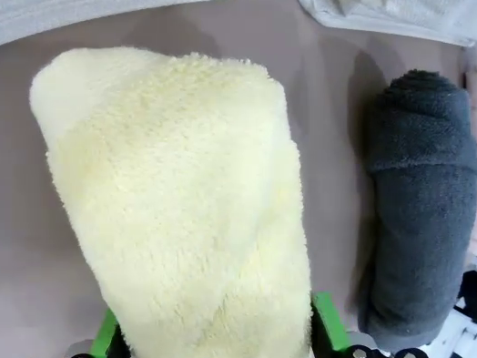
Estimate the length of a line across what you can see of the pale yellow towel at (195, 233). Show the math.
Actual size ≈ 6.9 cm
Edges: (79, 244), (302, 223)
Apparent size = √((302 − 79)² + (244 − 223)²) = 224 px
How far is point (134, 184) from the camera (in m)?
0.080
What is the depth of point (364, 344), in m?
0.101
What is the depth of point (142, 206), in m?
0.082
